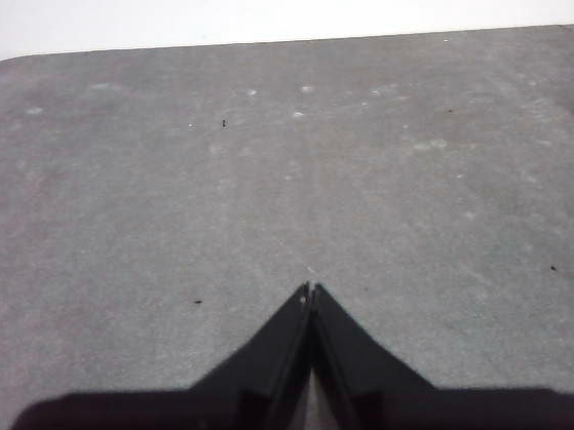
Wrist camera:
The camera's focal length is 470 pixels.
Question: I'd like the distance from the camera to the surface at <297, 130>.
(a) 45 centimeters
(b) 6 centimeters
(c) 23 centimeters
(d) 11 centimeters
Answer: (a) 45 centimeters

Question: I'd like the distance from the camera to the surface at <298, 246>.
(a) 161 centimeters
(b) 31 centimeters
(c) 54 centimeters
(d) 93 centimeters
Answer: (b) 31 centimeters

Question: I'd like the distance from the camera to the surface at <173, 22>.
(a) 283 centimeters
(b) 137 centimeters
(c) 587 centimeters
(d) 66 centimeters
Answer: (d) 66 centimeters

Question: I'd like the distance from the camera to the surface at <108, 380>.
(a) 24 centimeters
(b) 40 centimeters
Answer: (a) 24 centimeters

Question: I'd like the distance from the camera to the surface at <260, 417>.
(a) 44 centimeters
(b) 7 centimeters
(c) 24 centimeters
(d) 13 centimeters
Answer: (b) 7 centimeters

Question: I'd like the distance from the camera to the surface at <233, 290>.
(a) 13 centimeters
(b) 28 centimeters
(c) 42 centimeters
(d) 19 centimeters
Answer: (b) 28 centimeters

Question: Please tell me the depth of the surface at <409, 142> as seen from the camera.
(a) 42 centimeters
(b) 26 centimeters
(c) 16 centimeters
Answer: (a) 42 centimeters

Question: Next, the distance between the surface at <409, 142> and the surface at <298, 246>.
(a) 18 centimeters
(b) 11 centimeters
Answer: (a) 18 centimeters

